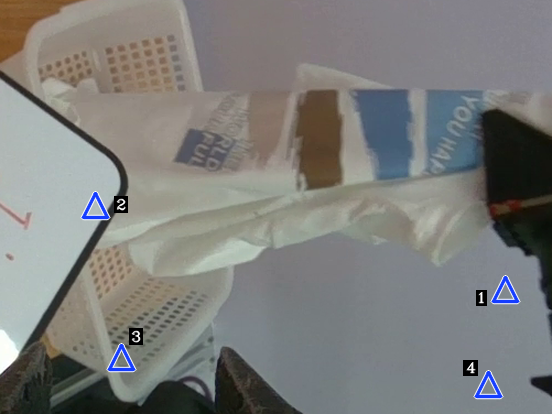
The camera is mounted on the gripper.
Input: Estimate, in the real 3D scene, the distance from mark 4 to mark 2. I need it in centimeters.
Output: 61.0 cm.
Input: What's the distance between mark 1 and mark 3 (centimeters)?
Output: 44.7 cm.
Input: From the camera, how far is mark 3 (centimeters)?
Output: 68.7 cm.
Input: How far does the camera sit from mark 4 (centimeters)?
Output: 89.1 cm.
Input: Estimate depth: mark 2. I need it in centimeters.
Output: 44.7 cm.
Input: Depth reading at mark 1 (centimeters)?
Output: 86.8 cm.
